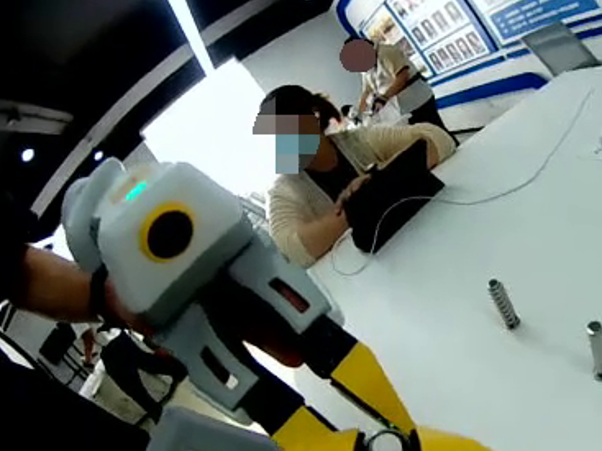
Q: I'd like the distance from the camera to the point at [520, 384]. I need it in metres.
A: 0.2 m
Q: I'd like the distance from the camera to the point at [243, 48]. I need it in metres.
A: 4.4 m
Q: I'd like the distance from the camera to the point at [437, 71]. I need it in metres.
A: 3.3 m
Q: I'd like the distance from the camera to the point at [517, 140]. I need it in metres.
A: 0.6 m
